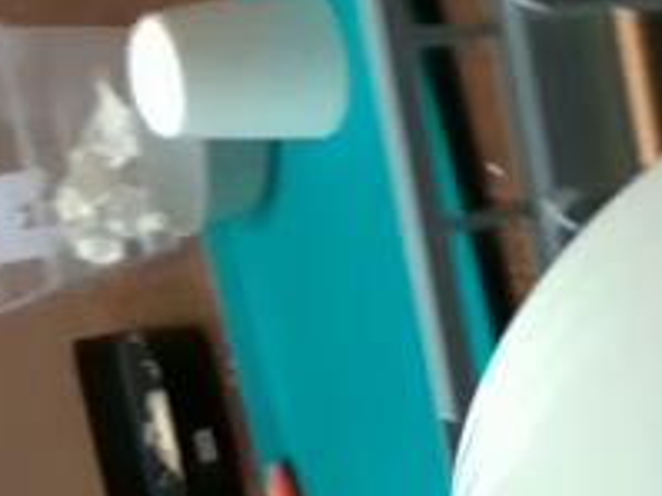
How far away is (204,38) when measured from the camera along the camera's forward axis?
495mm

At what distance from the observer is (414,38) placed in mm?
296

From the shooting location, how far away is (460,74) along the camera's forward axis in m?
0.438

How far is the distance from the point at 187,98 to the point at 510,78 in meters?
0.228

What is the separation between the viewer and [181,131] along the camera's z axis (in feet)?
1.691

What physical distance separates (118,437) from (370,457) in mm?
459

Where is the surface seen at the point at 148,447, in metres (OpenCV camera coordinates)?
(-0.147, 0.165, 0.901)

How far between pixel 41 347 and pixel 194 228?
53.7 cm

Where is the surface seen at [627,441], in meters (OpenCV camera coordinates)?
(0.020, 0.013, 0.072)

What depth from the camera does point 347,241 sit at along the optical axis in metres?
0.559

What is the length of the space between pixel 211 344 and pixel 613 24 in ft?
1.707

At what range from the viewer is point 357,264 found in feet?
1.812

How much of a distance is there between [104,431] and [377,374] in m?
0.514

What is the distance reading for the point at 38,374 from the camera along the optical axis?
1125 millimetres

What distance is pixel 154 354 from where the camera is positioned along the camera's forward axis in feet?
2.737

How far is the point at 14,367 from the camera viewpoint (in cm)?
111.4

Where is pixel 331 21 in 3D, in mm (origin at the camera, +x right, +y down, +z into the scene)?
(2, -105, 514)

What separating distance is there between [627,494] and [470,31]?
10.24 inches
